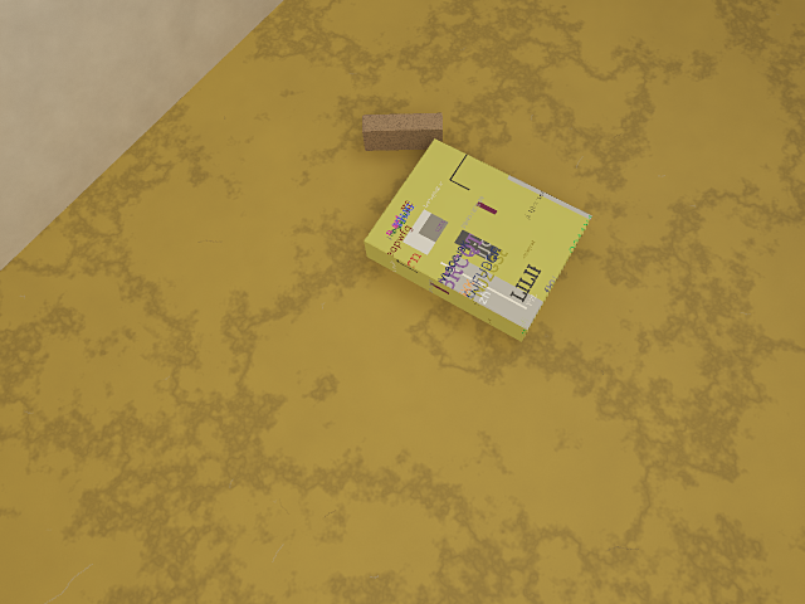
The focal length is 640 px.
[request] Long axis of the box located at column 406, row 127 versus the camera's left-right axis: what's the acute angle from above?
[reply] Around 0 deg
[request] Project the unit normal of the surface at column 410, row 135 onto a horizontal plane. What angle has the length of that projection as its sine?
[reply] Around 88 deg
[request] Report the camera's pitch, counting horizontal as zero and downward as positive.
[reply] Around 69 deg
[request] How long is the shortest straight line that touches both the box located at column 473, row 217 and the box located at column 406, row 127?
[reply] Around 8 mm
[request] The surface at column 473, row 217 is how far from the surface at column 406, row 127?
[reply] Around 85 mm
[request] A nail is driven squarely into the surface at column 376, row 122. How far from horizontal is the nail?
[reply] Around 89 deg
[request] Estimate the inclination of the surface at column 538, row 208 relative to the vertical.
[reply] Around 90 deg
